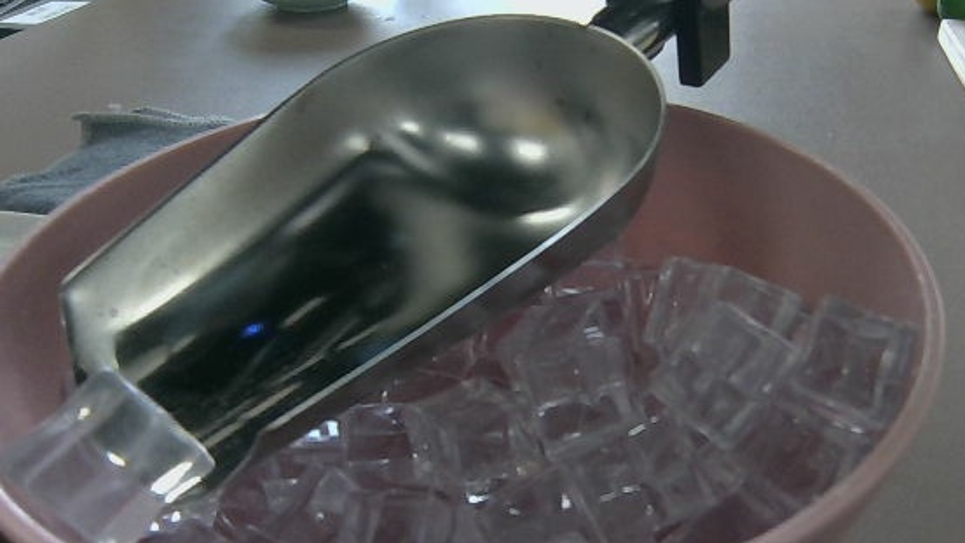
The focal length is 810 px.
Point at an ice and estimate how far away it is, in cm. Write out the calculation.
Pixel: (102, 468)
Edge pixels: (54, 414), (156, 519)
Apparent size = √((156 − 54)² + (519 − 414)²) = 146 px
True size ≈ 2.7 cm
Distance from the camera = focal length × true size ÷ apparent size = 810 × 2.7 ÷ 146 = 15.0 cm
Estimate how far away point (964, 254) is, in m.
0.362
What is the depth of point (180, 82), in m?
0.548
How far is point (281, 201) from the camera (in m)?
0.191
